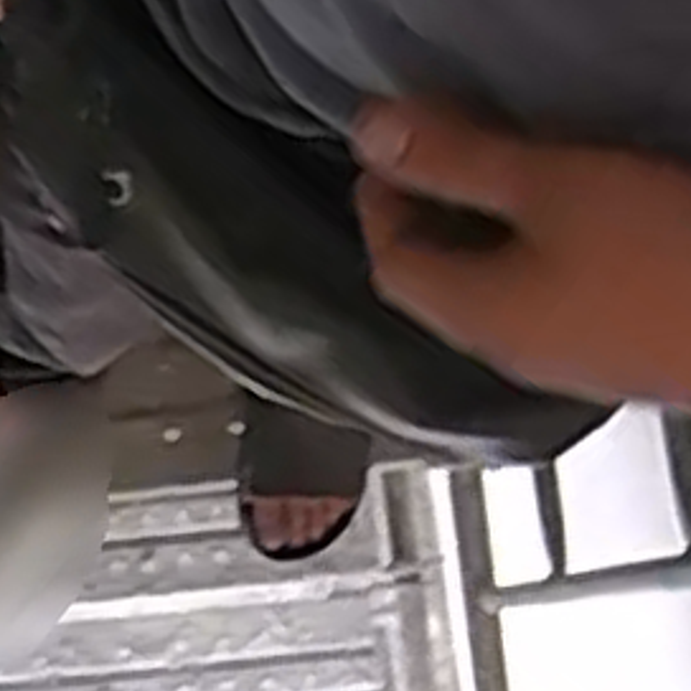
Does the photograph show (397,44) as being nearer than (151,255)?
Yes

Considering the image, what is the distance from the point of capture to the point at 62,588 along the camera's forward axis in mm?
2188

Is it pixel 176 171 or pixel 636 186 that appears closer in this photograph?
pixel 636 186

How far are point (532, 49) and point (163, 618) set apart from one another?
1888mm

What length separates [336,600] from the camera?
7.643 feet

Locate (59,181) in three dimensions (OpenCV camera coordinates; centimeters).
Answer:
(-10.6, -6.1, 58.5)

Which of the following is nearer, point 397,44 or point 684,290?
point 684,290

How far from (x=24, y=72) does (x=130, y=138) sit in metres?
0.158

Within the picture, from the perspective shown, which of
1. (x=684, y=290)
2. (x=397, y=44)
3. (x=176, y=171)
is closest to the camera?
(x=684, y=290)

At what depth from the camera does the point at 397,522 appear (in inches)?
89.63

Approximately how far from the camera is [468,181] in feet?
1.434

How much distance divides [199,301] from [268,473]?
0.828 metres

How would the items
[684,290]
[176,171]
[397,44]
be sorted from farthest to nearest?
[176,171] → [397,44] → [684,290]

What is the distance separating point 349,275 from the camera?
0.555 meters

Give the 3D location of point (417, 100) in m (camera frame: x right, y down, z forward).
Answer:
(0.020, -0.069, 0.445)

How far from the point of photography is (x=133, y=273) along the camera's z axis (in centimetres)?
60.7

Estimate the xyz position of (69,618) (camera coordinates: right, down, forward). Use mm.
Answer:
(-381, 375, 2223)

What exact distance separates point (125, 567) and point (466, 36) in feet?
6.035

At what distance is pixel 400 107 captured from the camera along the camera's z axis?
44.3 centimetres

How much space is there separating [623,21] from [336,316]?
0.181 meters

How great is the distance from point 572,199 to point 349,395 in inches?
7.70

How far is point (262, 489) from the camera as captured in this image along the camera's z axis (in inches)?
55.69

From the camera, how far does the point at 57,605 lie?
2208 mm
